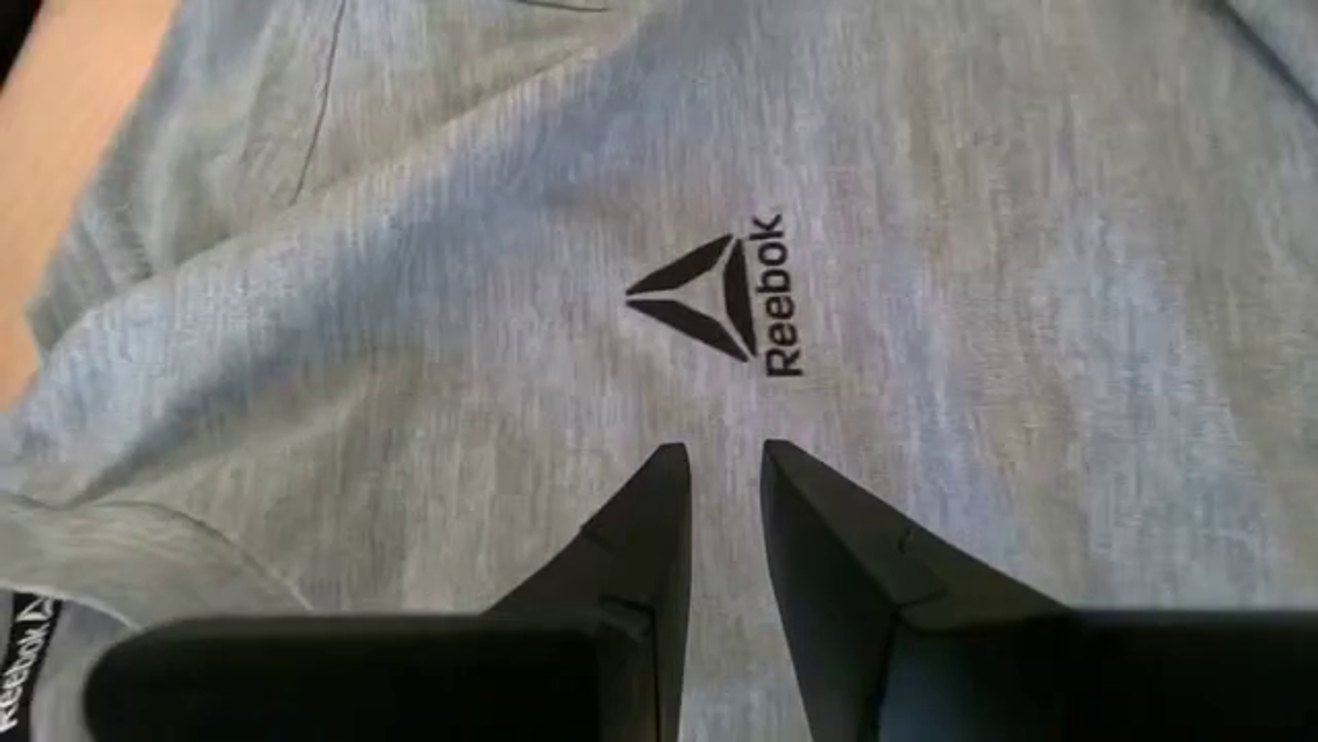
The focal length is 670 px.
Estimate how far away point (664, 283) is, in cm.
14.6
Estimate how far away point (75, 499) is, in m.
0.133
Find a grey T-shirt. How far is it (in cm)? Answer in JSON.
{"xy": [363, 382], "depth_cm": 14.4}
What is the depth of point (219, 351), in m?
0.133
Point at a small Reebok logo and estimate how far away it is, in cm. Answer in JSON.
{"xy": [692, 322], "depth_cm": 14.4}
